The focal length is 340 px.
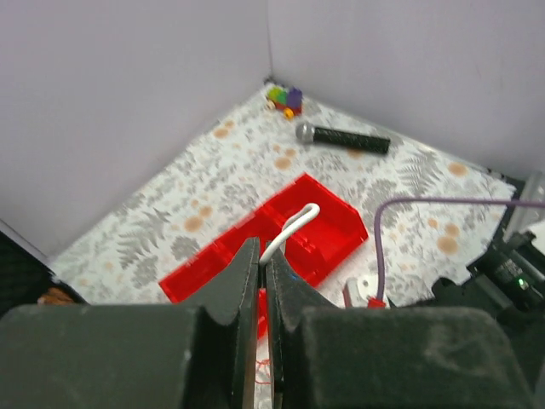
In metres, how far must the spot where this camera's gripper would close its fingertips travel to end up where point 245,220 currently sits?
0.49

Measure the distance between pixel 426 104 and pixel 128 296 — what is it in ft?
2.60

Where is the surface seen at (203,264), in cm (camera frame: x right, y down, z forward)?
(-11.4, 10.5, 61.5)

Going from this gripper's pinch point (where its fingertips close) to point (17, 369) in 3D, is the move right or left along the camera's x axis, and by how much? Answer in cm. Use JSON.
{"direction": "left", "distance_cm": 2.1}

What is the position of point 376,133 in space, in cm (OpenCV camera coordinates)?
(28.9, -19.3, 86.8)

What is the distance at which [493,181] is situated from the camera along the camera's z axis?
751mm

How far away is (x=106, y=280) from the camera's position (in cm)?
67.4

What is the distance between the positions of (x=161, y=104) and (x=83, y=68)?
0.645 feet

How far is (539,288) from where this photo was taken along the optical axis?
13.61 inches

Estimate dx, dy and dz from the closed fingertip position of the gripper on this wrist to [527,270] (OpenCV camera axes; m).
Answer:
(0.281, 0.049, 0.204)

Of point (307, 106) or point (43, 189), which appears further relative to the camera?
point (307, 106)

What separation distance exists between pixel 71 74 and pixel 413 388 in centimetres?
70.1

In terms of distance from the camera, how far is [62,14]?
52.7 centimetres

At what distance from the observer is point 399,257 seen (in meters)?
0.66

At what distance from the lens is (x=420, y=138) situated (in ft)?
2.86

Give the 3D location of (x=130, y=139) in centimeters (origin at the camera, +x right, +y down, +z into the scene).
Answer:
(-30.2, -15.2, 74.4)

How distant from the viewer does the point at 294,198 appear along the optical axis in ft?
2.34

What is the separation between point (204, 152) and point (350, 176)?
1.223 feet

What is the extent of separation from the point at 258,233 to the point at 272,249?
0.55 metres

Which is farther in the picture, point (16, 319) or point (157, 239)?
point (157, 239)

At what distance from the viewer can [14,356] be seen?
3.1 cm

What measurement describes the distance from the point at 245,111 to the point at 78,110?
0.45 m

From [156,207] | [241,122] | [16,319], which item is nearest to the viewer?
[16,319]

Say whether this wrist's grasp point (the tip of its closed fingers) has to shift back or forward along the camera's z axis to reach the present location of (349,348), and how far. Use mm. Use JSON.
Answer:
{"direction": "back", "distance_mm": 115}

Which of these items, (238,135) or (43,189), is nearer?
(43,189)

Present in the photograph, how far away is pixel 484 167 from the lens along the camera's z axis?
80.1 cm

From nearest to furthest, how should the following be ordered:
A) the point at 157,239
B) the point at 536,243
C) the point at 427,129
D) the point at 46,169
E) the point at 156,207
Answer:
1. the point at 536,243
2. the point at 46,169
3. the point at 157,239
4. the point at 156,207
5. the point at 427,129
